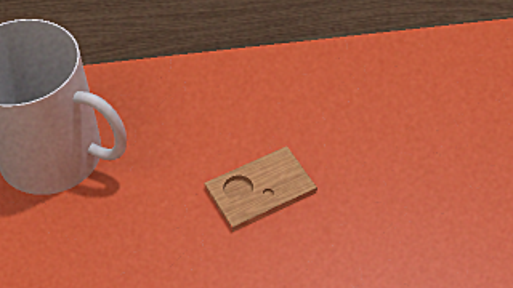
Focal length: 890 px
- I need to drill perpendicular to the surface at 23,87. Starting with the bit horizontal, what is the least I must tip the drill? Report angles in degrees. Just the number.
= 1
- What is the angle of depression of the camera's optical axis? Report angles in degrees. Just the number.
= 52
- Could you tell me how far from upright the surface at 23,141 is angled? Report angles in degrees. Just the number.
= 1
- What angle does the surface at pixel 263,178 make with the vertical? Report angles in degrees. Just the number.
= 90
